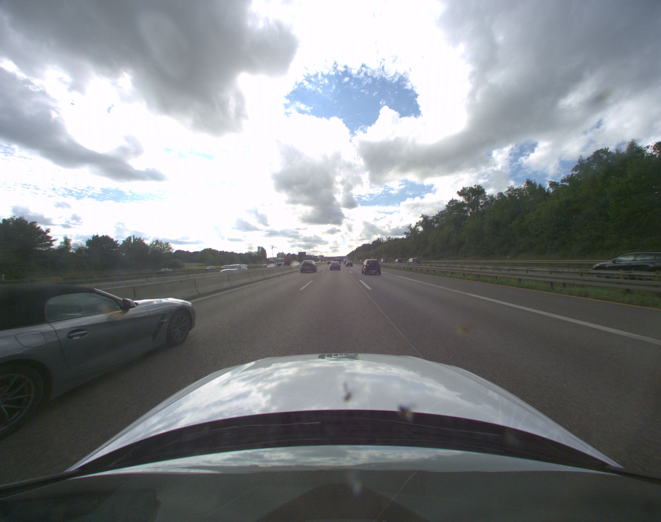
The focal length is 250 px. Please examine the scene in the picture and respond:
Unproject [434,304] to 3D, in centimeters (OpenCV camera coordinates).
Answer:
(330, 148, 821)

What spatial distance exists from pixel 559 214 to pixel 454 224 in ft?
109

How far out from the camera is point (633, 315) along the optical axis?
6286 millimetres

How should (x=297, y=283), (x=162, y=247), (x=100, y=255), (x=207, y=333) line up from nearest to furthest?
(x=207, y=333), (x=297, y=283), (x=100, y=255), (x=162, y=247)

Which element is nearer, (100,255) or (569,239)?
(569,239)

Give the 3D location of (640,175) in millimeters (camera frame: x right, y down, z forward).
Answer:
(28609, -7794, 23195)

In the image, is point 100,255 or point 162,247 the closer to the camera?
point 100,255

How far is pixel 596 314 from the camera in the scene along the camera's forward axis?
6.39 meters

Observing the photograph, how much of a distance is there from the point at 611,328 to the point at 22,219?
65242 mm

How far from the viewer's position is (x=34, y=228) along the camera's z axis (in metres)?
39.7

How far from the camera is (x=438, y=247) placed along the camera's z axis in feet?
216

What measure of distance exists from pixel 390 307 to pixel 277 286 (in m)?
9.52

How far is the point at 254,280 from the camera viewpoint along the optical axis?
1949 cm

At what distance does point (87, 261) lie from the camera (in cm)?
4850

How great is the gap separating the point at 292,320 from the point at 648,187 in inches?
1368

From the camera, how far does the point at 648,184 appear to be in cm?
2260

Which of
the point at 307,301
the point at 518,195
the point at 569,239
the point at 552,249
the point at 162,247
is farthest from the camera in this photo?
the point at 162,247

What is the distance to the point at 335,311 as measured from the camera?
292 inches

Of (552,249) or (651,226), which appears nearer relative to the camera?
(651,226)

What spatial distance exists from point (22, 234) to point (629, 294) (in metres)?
67.2

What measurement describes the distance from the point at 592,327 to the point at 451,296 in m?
4.86

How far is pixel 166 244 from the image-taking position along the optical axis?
2692 inches

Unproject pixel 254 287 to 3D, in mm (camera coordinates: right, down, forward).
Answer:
(-4797, 1671, 14707)
